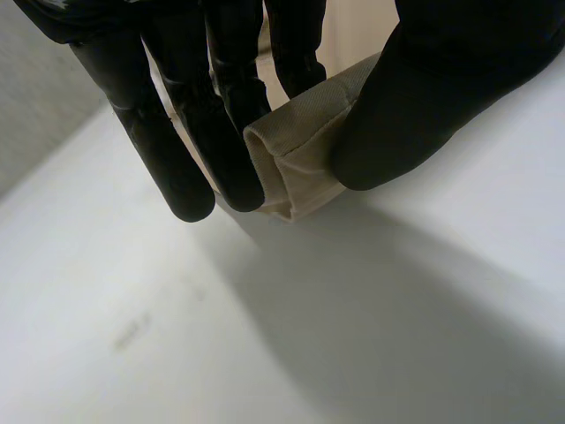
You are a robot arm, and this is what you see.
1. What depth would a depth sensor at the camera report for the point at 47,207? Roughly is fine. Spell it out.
Seventeen inches.
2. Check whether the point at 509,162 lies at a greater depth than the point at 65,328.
No.
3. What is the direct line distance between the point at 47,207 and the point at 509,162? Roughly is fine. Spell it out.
Twenty inches.
